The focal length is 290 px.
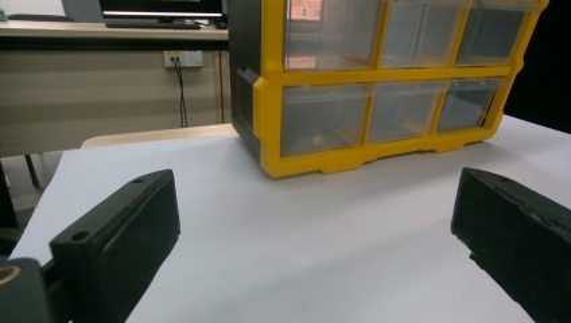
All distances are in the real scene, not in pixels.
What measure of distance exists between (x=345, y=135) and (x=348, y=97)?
5.4 centimetres

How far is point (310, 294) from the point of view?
0.206 meters

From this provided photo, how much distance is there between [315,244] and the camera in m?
0.249

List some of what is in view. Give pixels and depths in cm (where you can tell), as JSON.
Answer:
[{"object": "wall socket", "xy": [183, 59], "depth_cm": 129.9}, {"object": "monitor", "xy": [162, 11]}, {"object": "organizer", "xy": [384, 86], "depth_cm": 33.7}]

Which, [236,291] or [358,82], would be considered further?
[358,82]

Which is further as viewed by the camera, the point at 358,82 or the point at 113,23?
the point at 113,23

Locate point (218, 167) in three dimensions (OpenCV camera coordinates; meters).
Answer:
(-0.081, 0.007, 0.354)

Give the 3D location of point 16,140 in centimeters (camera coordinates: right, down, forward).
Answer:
(-113.0, -8.8, 121.8)

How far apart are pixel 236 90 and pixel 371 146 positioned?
0.611 feet

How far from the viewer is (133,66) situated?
1263 millimetres

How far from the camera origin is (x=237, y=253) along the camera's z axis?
0.771 feet

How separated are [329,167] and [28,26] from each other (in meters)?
1.101

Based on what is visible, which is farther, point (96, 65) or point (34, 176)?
point (34, 176)

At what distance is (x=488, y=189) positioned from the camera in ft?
0.263

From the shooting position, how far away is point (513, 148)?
18.05 inches

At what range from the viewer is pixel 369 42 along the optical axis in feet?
1.028

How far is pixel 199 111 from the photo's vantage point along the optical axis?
1.448 m
